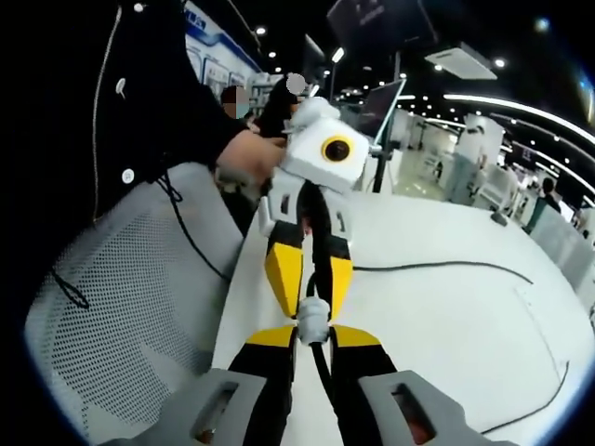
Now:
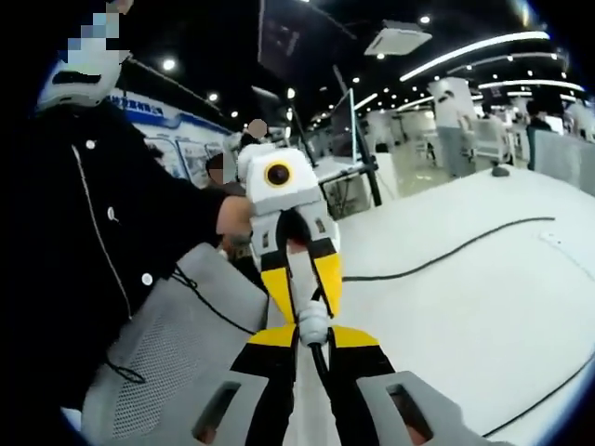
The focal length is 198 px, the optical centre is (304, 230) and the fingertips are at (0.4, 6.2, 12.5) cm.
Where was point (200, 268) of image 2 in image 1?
[188, 185]
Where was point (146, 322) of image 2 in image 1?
[110, 230]
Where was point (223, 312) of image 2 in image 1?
[196, 241]
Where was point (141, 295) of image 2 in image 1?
[115, 194]
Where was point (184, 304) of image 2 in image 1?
[159, 218]
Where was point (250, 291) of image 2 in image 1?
[229, 228]
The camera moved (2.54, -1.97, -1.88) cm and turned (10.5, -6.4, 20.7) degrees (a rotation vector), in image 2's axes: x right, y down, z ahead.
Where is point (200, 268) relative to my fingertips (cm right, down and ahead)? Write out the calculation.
Match in image 1: (188, 185)
Lens distortion: too large to triangulate
Depth by eye ≈ 29.1 cm
Right of the camera ≈ -17.3 cm
Down from the camera ≈ 6.2 cm
Offset = (right, down, depth) − fingertips = (-17.3, 6.2, 29.1) − (0.4, 6.2, 12.5) = (-17.7, 0.0, 16.6) cm
Would closing now pinch that exact spot? no
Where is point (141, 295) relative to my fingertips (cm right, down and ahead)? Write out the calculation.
Match in image 1: (115, 194)
Lens distortion: too large to triangulate
Depth by eye ≈ 17.6 cm
Right of the camera ≈ -20.6 cm
Down from the camera ≈ 8.1 cm
Offset = (right, down, depth) − fingertips = (-20.6, 8.1, 17.6) − (0.4, 6.2, 12.5) = (-21.0, 1.9, 5.1) cm
Would closing now pinch that exact spot? no
